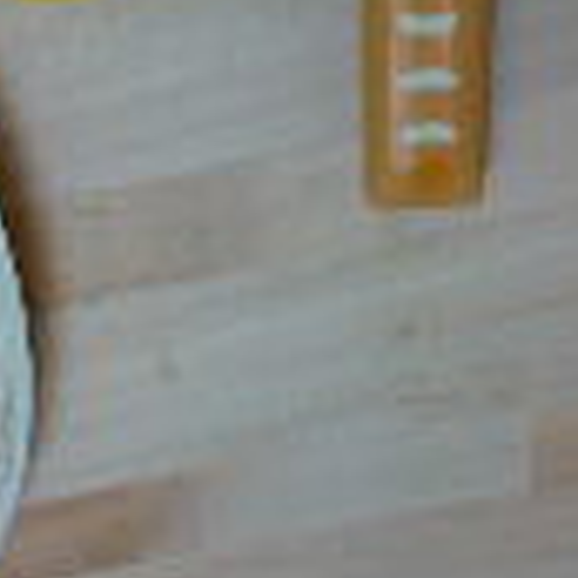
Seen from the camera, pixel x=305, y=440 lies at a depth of 38.5 centimeters.
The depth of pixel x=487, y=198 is 34.4 centimeters.
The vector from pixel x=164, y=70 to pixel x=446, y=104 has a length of 11.1 centimeters.
